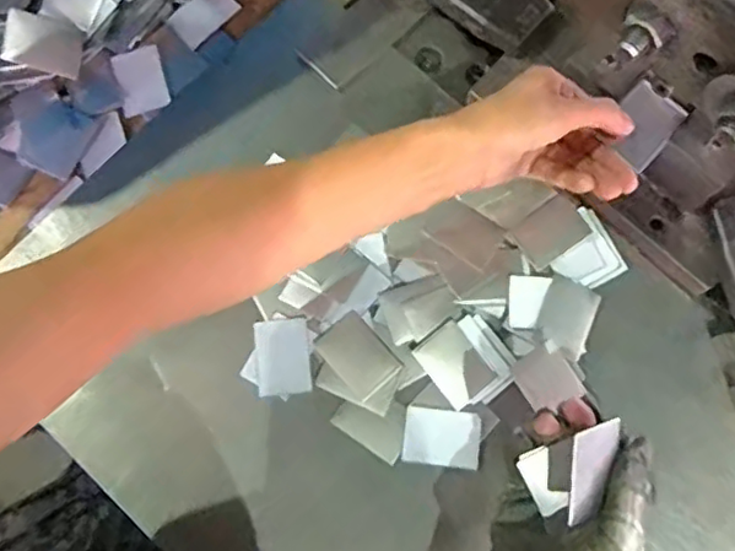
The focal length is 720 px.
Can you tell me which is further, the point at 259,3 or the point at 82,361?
the point at 259,3

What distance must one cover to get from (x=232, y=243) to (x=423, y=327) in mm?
163

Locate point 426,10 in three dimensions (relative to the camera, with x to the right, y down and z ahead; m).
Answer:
(0.043, -0.193, 0.520)

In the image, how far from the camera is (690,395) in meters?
0.473

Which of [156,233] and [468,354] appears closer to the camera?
[156,233]

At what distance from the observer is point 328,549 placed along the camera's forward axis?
44.3 centimetres

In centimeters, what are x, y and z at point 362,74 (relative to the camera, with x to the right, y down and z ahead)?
(-0.3, -14.5, 51.6)

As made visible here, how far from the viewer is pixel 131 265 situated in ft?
1.055

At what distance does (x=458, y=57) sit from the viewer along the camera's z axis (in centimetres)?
52.1

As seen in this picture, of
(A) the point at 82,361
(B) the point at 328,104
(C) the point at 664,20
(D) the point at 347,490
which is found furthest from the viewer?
(B) the point at 328,104

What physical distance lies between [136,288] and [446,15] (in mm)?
305

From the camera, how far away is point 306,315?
0.466 meters

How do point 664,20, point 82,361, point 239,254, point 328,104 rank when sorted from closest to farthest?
point 664,20 < point 82,361 < point 239,254 < point 328,104

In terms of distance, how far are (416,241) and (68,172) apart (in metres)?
0.253

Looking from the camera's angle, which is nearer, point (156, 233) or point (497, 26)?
point (156, 233)

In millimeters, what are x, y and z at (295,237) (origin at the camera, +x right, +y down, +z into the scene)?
(-36, -19, 358)

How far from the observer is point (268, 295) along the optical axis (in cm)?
47.0

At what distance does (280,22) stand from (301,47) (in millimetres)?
27

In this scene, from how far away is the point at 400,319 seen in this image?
46.4cm

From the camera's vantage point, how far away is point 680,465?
1.545 ft

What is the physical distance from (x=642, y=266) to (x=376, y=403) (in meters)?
0.201

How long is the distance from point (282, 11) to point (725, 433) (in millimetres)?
428

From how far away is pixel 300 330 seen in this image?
0.465 meters
